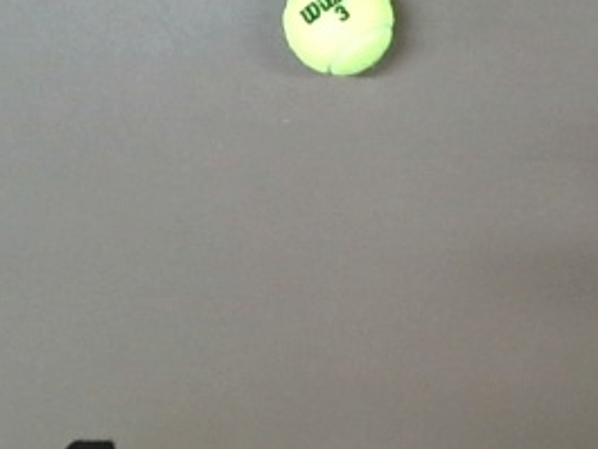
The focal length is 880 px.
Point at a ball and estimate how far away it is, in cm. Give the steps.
Pixel: (337, 12)
Edge pixels: (283, 21), (393, 21)
Span in pixels = 393 - 283 = 110 px
Actual span: about 6.8 cm
Distance = focal length * actual span / span in pixels = 880 * 6.8 / 110 = 54.4 cm
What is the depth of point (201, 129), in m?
0.600
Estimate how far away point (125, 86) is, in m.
0.598
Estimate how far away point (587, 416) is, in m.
0.624
